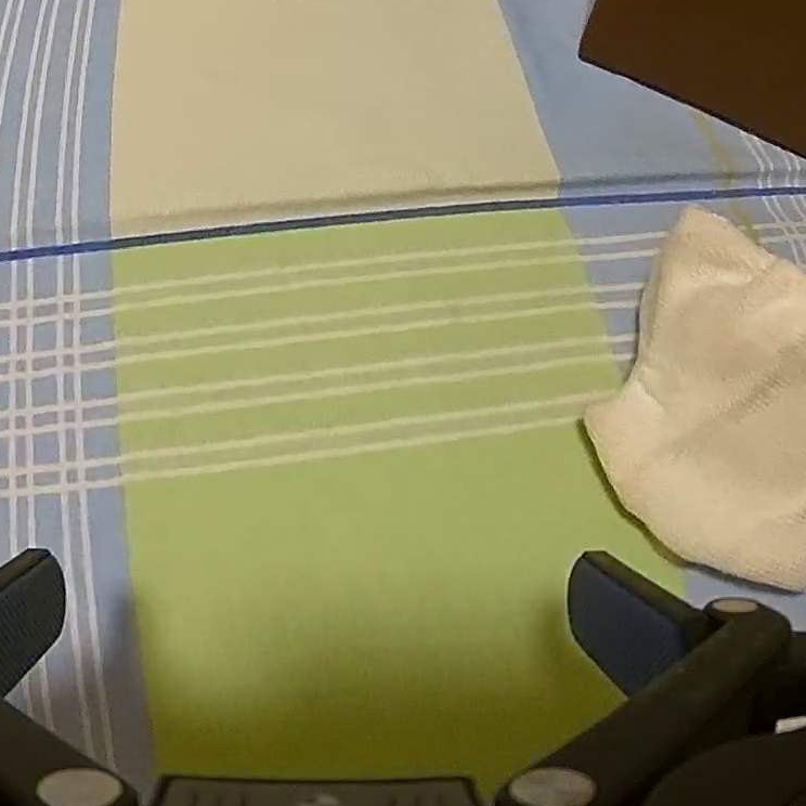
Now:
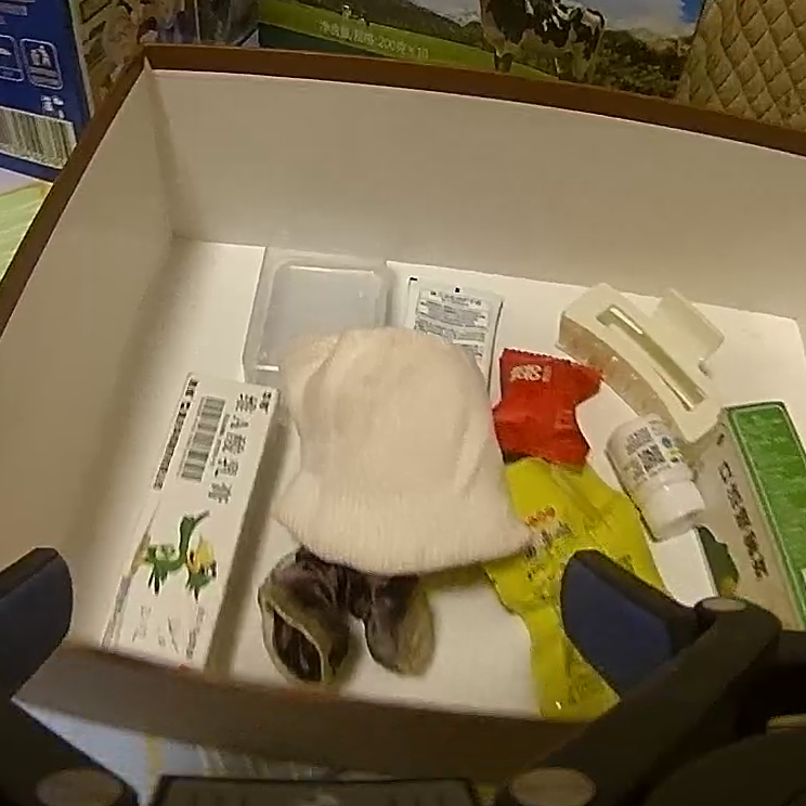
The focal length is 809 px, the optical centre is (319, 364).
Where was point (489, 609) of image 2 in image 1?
out of view
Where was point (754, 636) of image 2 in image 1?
on the gripper
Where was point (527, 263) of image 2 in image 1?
out of view
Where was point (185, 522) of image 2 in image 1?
out of view
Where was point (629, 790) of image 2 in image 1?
on the gripper
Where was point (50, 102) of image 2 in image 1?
out of view
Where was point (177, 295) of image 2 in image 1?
out of view
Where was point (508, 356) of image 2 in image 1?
out of view
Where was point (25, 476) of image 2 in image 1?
out of view
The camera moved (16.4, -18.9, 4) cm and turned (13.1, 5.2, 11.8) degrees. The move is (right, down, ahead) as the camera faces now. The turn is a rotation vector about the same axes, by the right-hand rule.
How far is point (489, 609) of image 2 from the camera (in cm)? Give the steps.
Same point in image 1: out of view, so can't triangulate
Estimated depth ≈ 29.1 cm
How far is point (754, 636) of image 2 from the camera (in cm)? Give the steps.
Same point in image 1: it moves with the camera, so can't triangulate
Estimated depth ≈ 8.4 cm
